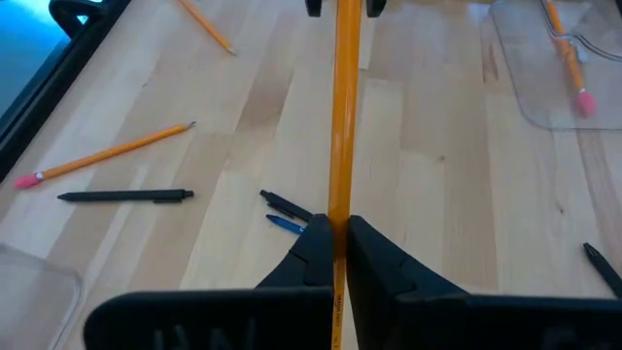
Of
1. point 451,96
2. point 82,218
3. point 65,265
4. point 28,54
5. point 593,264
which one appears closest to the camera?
point 593,264

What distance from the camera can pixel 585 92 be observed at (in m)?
0.37

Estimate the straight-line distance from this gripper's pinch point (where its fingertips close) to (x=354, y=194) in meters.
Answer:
0.21

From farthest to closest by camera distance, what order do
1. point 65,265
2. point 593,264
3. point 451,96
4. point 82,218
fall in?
1. point 451,96
2. point 82,218
3. point 65,265
4. point 593,264

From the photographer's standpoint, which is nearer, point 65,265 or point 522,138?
point 65,265

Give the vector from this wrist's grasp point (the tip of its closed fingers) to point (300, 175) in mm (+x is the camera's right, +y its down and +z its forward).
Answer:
(-24, -22, 225)

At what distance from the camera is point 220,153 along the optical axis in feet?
1.15

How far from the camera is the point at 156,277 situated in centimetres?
29.1

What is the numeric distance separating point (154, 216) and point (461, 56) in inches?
16.27

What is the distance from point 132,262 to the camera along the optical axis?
298 millimetres

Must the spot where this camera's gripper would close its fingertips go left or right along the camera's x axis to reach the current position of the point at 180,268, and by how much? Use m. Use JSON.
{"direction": "left", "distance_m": 0.135}

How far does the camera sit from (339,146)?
0.10 m

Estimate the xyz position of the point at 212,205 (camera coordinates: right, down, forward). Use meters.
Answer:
(-0.104, 0.028, 0.322)

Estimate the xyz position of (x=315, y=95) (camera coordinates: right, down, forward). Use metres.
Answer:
(0.002, -0.100, 0.384)

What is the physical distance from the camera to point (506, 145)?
341 mm

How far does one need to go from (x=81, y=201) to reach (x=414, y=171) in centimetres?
35.4

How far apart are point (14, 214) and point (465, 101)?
51.2 centimetres

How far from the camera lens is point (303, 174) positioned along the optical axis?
33.5 cm

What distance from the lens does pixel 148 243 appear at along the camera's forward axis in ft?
1.00

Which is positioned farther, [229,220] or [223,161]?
[223,161]

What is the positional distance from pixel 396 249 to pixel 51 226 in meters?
0.38

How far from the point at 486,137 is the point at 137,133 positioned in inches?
15.76

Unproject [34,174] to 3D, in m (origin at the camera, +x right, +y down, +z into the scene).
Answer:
(-0.310, -0.004, 0.345)

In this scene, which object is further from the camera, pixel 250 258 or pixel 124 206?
pixel 124 206

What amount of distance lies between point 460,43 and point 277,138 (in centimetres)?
27.9

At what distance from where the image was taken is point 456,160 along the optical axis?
334 millimetres

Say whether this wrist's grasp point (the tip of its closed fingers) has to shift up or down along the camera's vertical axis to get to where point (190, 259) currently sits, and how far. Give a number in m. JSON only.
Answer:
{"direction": "down", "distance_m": 0.058}
